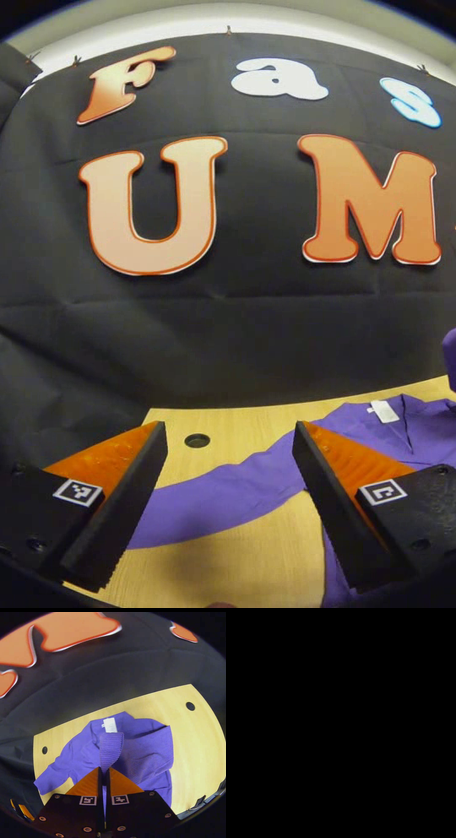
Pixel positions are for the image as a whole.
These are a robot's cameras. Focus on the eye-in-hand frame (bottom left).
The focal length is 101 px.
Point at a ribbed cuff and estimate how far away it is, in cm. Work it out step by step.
Position in the image: (110, 750)
Opposite edges: (99, 752), (121, 752)
Size in pixels = 121 - 99 = 22 px
Actual size: about 3.0 cm
Depth = focal length * actual size / size in pixels = 101 * 3.0 / 22 = 13.8 cm
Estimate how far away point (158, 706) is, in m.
0.41
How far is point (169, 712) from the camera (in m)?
0.38
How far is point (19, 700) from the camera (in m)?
0.24
